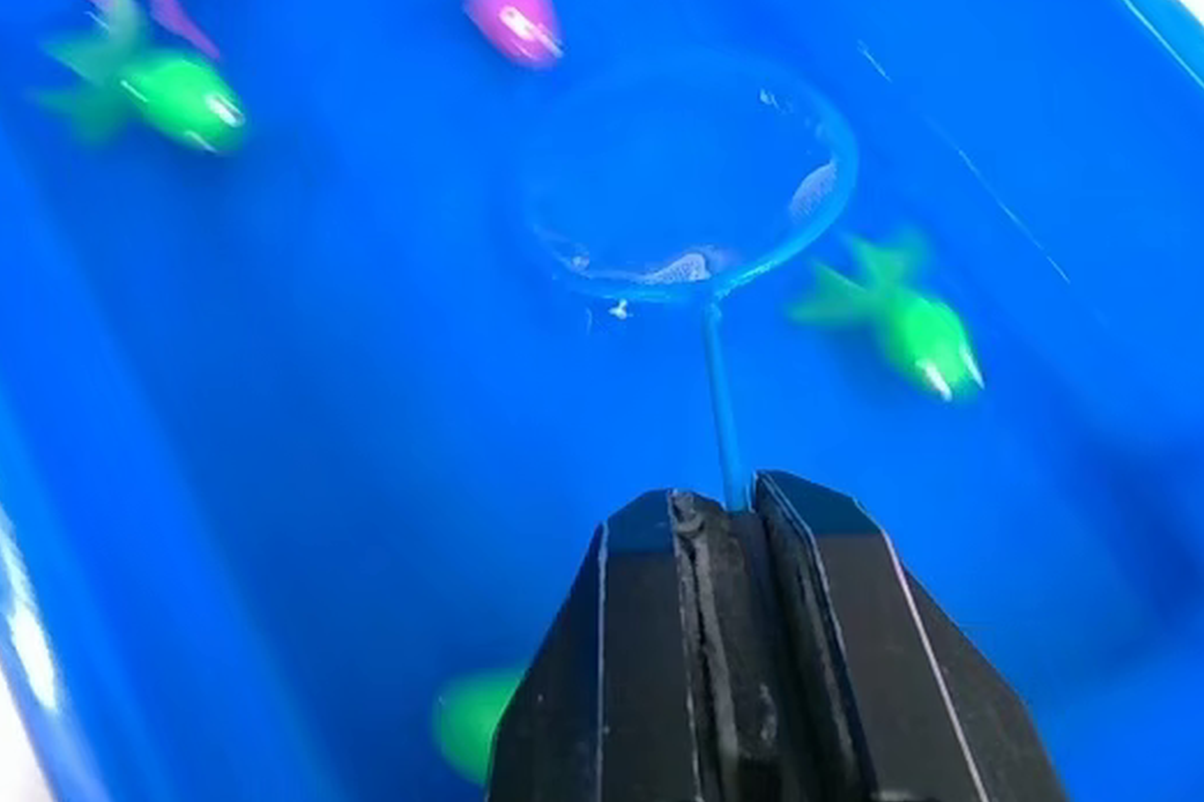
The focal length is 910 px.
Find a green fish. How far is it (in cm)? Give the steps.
Position in the image: (172, 88)
Edges: (106, 140), (183, 50)
Size in the image = √((183 - 106)² + (140 - 50)²) = 118 px
Actual size ≈ 2.3 cm
Distance from the camera = focal length · actual size / size in the image = 910 · 2.3 / 118 = 17.7 cm
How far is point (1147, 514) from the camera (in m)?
0.177
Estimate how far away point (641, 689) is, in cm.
6.1
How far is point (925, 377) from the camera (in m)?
0.174
